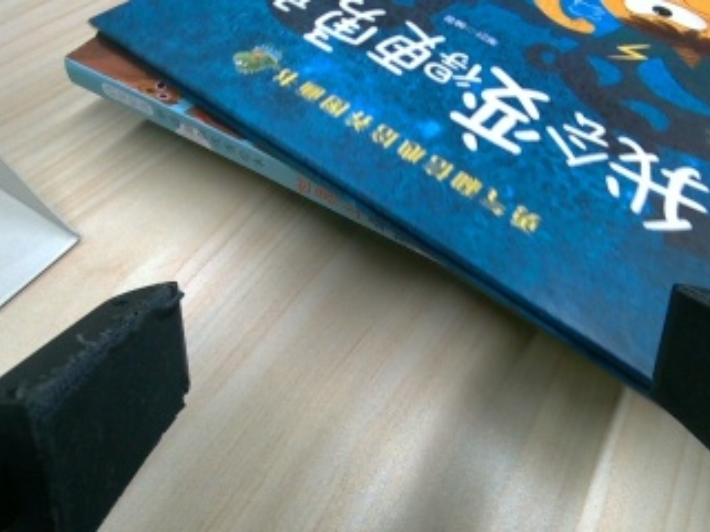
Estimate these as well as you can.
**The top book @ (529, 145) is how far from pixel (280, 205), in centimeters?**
I'd say 8.8 cm.

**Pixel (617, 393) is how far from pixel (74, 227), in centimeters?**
I'd say 18.8 cm.

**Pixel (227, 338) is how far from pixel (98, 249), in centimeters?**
I'd say 5.4 cm.

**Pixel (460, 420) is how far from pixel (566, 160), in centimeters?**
I'd say 8.6 cm.

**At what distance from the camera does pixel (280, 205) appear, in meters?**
Looks like 0.177 m.

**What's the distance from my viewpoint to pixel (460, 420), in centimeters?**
Close to 14.3 cm.

